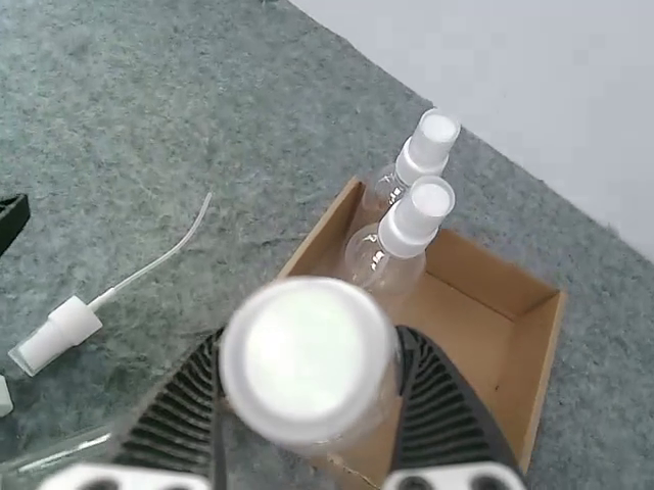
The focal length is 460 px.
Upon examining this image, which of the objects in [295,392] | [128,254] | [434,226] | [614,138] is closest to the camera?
[295,392]

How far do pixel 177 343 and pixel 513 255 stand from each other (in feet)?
0.827

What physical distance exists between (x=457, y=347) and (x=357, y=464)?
10.0cm

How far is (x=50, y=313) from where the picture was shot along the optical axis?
0.245 metres

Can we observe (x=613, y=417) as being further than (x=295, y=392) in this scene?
Yes

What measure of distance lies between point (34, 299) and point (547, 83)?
38.4 cm

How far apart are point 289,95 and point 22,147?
0.661 ft

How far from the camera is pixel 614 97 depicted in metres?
0.335

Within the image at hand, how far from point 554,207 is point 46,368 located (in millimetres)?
387

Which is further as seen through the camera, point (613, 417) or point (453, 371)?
point (613, 417)

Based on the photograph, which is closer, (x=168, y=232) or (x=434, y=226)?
(x=434, y=226)

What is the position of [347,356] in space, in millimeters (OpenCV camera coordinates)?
(2, 25, 103)

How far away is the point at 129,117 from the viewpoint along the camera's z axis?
346 mm

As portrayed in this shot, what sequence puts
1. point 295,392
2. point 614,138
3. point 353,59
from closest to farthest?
point 295,392 < point 614,138 < point 353,59

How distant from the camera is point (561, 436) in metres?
0.291

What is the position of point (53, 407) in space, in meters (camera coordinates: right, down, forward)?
(-0.146, 0.084, 0.238)

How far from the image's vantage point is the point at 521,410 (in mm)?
251

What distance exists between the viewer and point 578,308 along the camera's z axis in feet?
1.136

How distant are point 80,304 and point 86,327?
13mm

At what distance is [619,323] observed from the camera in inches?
13.69

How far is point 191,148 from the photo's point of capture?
0.344 metres

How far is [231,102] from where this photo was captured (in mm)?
377

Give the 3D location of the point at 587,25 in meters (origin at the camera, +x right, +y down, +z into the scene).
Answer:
(0.172, -0.152, 0.318)
